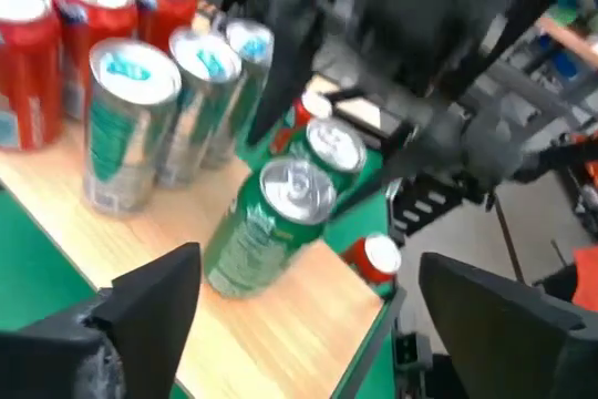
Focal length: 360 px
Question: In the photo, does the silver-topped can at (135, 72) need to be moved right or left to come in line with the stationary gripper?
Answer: Right

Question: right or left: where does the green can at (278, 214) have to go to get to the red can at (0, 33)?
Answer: Left

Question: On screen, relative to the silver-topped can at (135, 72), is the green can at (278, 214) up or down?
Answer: Down

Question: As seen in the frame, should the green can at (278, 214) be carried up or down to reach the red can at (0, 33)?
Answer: Up

